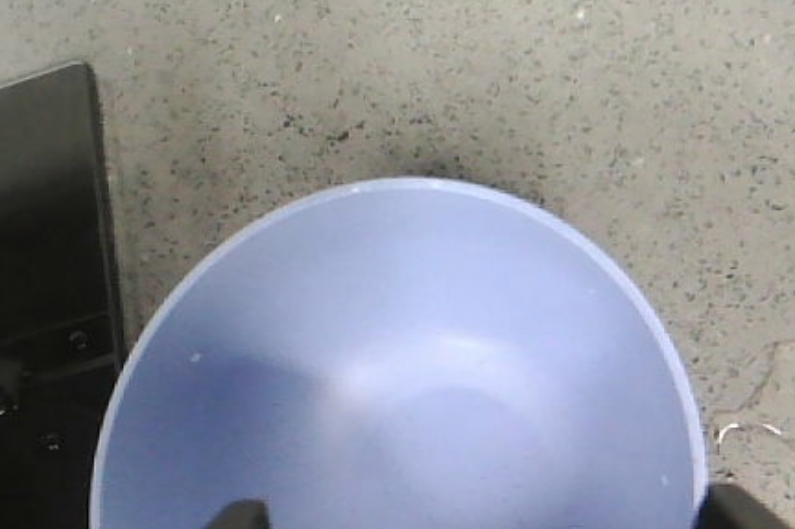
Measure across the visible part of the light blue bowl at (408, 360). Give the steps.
True size: about 14.8 cm
Opposite edges: (94, 476), (705, 476)
Size in the image = 705 - 94 = 611 px
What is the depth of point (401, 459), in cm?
28.1
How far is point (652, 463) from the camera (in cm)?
23.4
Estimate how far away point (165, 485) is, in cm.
24.0
